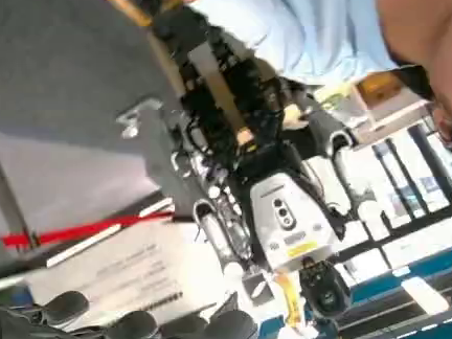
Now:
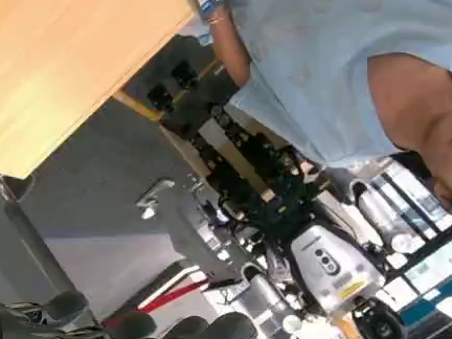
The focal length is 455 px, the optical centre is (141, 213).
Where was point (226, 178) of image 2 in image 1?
[200, 103]
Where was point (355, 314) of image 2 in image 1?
[301, 275]
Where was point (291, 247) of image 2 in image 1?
[250, 191]
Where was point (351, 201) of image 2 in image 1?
[327, 154]
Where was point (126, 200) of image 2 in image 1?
[104, 111]
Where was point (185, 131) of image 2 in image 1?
[167, 39]
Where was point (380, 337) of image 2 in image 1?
[321, 303]
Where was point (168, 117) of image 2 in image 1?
[153, 22]
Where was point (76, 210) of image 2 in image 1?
[45, 111]
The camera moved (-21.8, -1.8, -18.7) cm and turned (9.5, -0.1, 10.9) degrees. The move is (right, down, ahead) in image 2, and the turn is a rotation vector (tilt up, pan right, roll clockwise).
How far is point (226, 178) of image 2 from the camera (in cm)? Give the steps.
Same point in image 1: (200, 103)
Lens distortion: small
With the camera's turn undone = (200, 103) rotated by (-9.5, 0.1, -10.9) degrees = (185, 171)
Parallax in x = 185 - 226 = -41 px
Pixels from centre = 185 - 141 = 44 px
Depth = (focal length * move right - pixels from centre * move ahead) / parallax = (455 * (-21.8) - 44 * (-18.7)) / (-41) = (-9919 - (-822.8)) / (-41) = -9096.2 / (-41) = 221.9 cm
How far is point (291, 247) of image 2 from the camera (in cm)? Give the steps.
Same point in image 1: (250, 191)
Lens distortion: small
With the camera's turn undone = (250, 191) rotated by (-9.5, 0.1, -10.9) degrees = (252, 246)
Parallax in x = 252 - 291 = -39 px
Pixels from centre = 252 - 141 = 111 px
Depth = (focal length * move right - pixels from centre * move ahead) / parallax = (455 * (-21.8) - 111 * (-18.7)) / (-39) = (-9919 - (-2075.7)) / (-39) = -7843.3 / (-39) = 201.1 cm
